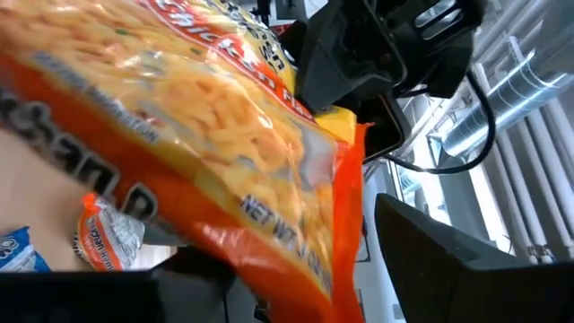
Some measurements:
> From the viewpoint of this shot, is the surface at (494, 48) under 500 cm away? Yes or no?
yes
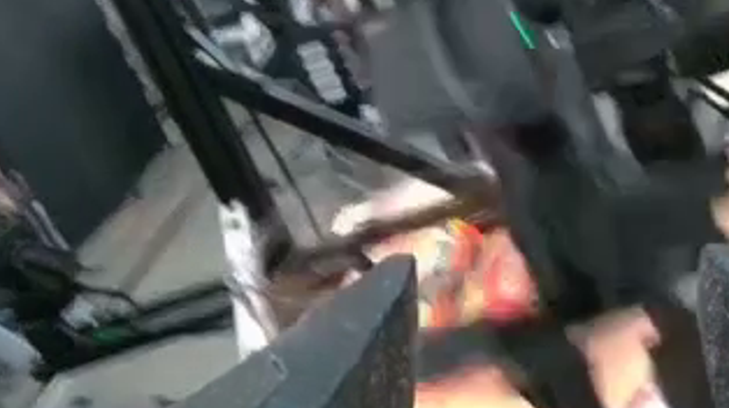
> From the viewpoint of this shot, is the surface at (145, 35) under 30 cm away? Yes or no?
no
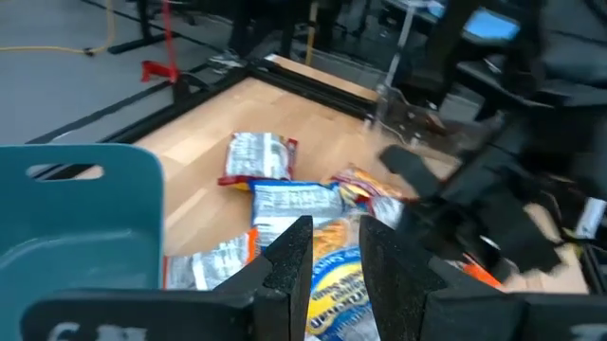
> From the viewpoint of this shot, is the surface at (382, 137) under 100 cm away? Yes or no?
yes
